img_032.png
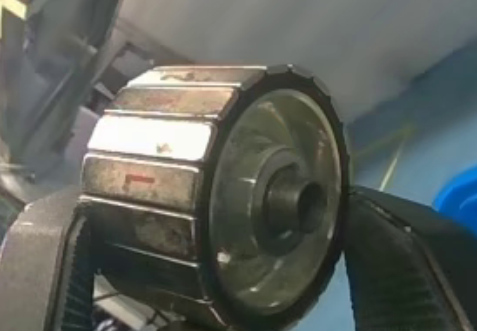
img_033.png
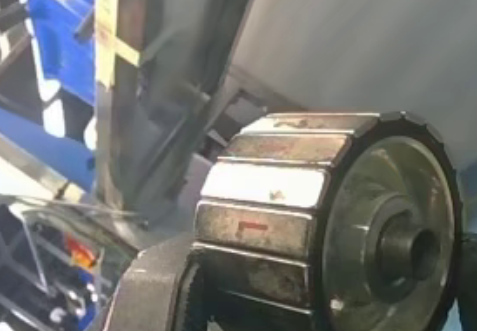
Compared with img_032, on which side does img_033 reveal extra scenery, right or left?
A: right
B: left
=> B
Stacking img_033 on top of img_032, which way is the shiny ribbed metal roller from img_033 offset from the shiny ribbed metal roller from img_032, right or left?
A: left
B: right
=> B
